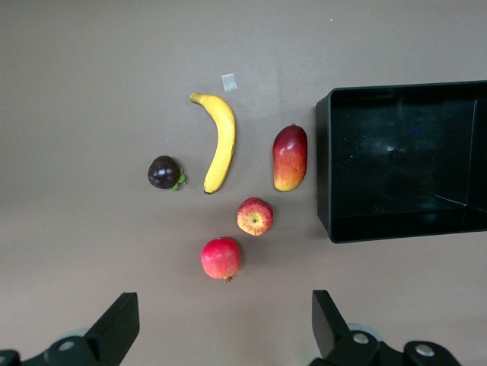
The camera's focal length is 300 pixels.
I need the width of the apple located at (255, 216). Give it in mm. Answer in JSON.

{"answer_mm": 66}

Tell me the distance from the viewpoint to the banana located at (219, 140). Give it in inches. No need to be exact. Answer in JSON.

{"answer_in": 21}

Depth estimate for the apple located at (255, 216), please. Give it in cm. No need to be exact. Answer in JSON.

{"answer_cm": 54}

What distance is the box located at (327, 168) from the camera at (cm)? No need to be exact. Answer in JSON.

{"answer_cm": 49}

